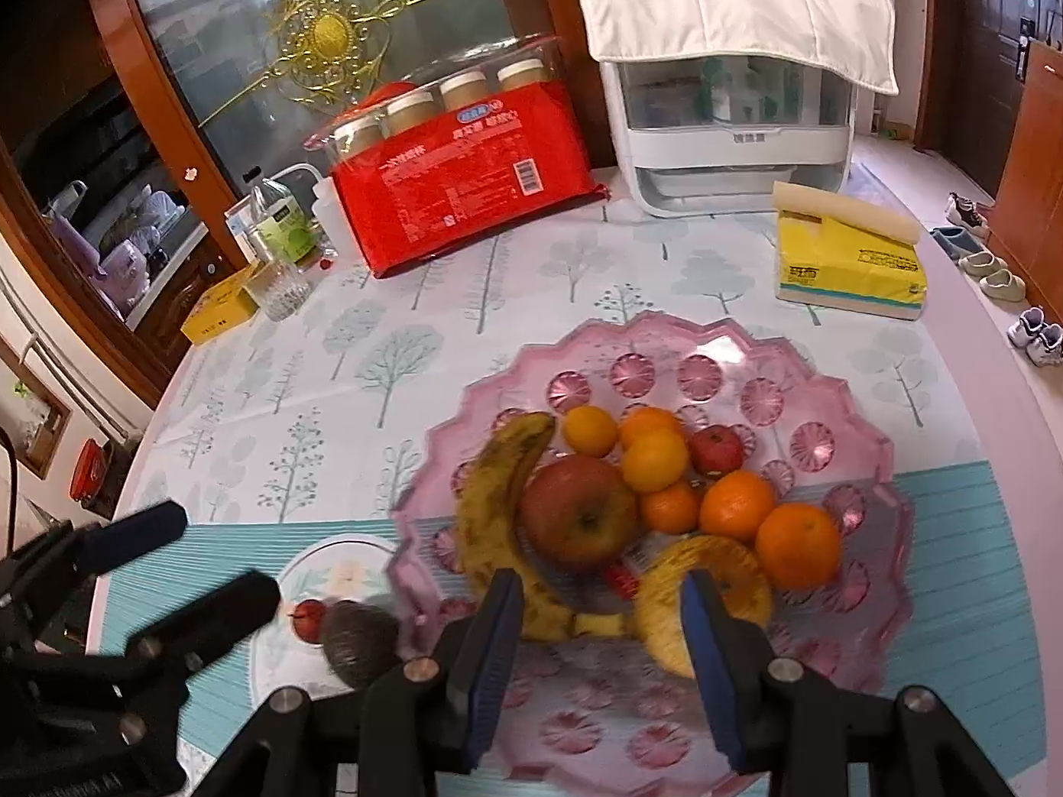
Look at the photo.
The spotted banana sits, compared with the yellow pear, to the left in the photo.
toward the yellow tissue pack, the camera-relative depth direction for the yellow pear: farther
The horizontal direction the yellow tissue pack must move in the image to reach the spotted banana is left.
Horizontal move in the image needed to bring the pink scalloped bowl @ column 791, row 384 to the red apple: left.
